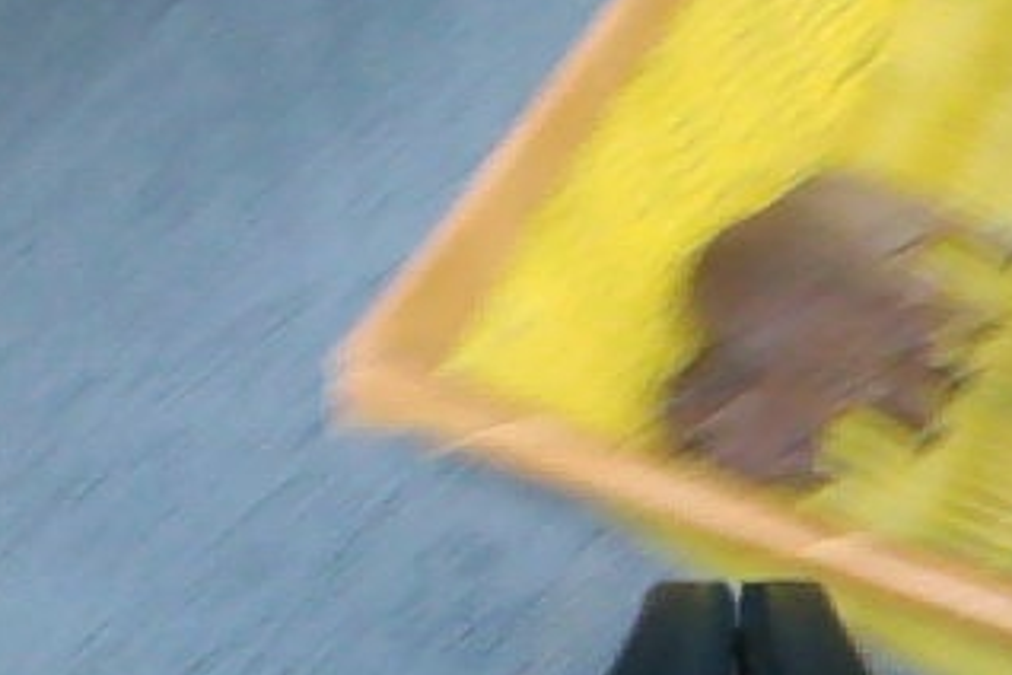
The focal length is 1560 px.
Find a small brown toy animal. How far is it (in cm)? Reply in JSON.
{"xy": [819, 313], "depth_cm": 29.8}
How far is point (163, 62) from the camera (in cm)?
40.1
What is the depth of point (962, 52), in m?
0.402
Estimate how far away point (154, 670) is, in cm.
29.2
